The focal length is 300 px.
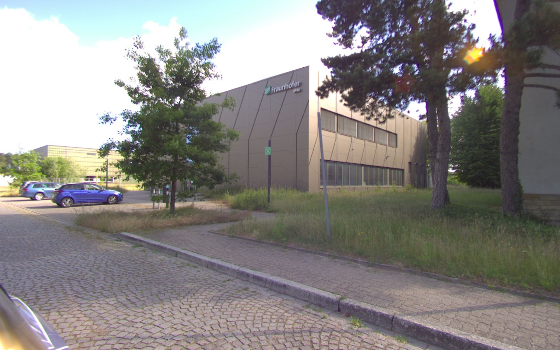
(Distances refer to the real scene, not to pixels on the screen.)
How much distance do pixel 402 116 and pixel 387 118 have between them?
48 cm

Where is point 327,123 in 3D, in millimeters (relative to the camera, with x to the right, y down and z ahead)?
(3935, -4165, 24963)

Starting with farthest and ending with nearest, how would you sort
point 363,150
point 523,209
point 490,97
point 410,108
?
point 490,97
point 363,150
point 523,209
point 410,108

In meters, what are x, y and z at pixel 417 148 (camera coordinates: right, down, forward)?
(19.12, -3.64, 41.98)

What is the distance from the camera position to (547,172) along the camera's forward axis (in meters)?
13.8

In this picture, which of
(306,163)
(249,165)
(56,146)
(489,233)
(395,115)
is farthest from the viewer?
(56,146)

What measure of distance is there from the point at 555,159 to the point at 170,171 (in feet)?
55.0

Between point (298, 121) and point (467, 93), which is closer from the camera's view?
point (467, 93)

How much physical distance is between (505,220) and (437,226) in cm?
289

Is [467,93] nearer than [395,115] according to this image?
Yes

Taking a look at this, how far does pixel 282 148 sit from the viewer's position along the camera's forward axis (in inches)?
956

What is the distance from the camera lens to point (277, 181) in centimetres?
2464

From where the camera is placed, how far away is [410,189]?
1405 inches

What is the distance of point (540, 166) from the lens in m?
13.9

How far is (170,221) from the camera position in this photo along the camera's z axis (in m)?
9.64

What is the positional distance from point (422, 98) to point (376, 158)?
23.7 metres

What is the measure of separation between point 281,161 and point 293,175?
171 cm

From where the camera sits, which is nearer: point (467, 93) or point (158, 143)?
point (467, 93)

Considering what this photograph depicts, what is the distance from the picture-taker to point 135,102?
10.2m

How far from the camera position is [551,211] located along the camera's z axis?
44.7ft

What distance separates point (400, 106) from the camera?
9176 millimetres

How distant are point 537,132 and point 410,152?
26482mm

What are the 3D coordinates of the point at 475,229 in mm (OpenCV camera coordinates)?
(4877, 1331, 7585)
